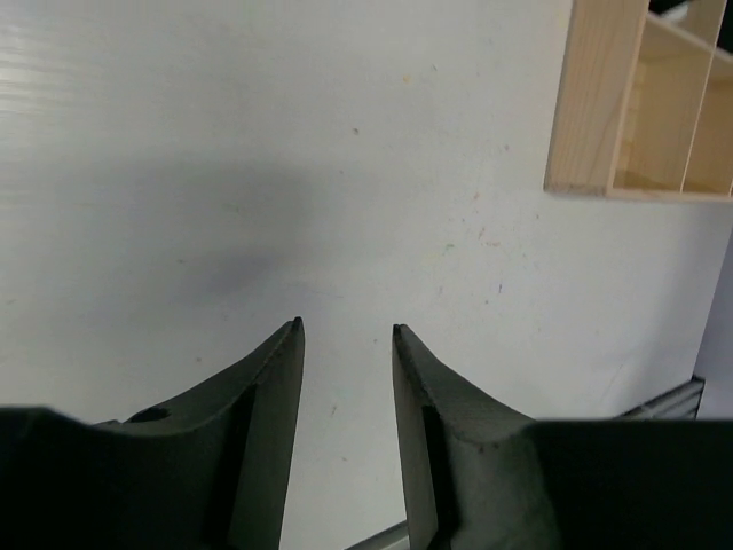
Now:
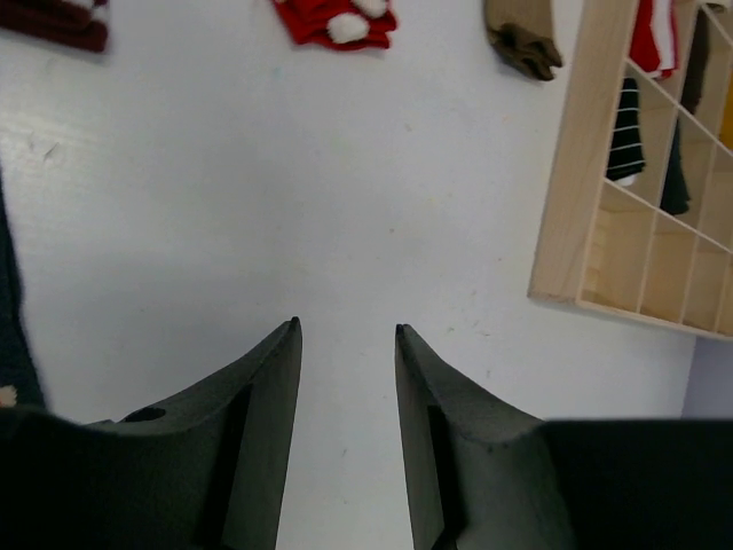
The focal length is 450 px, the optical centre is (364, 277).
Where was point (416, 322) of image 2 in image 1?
[404, 245]
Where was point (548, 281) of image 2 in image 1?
[569, 167]
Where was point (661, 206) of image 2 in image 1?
[718, 44]
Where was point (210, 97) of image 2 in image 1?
out of view
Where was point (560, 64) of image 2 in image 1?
out of view
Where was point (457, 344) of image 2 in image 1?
[460, 262]
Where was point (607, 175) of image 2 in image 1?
[650, 8]
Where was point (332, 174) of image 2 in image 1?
[255, 61]
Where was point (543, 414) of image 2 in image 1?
[566, 320]
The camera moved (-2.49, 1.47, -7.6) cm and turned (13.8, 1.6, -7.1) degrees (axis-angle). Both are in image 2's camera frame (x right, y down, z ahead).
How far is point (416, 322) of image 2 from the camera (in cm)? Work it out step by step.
Match in image 1: (404, 245)
Lens distortion: small
With the camera's turn undone = (404, 245) rotated by (-13.8, -1.6, 7.1) degrees = (389, 358)
Disparity in y = 358 - 322 = 36 px
Pixels from centre = 358 - 277 = 81 px
Depth = (focal length × move down - pixels from centre × move ahead) / disparity = (450 × 1.47 - 81 × (-7.6)) / 36 = (661.5 - (-615.6)) / 36 = 1277.1 / 36 = 35.5 cm
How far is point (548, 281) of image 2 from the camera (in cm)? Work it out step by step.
Match in image 1: (569, 167)
Lens distortion: small
With the camera's turn undone = (569, 167) rotated by (-13.8, -1.6, 7.1) degrees = (555, 302)
Disparity in y = 302 - 281 = 21 px
Pixels from centre = 302 - 277 = 25 px
Depth = (focal length × move down - pixels from centre × move ahead) / disparity = (450 × 1.47 - 25 × (-7.6)) / 21 = (661.5 - (-190)) / 21 = 851.5 / 21 = 40.5 cm
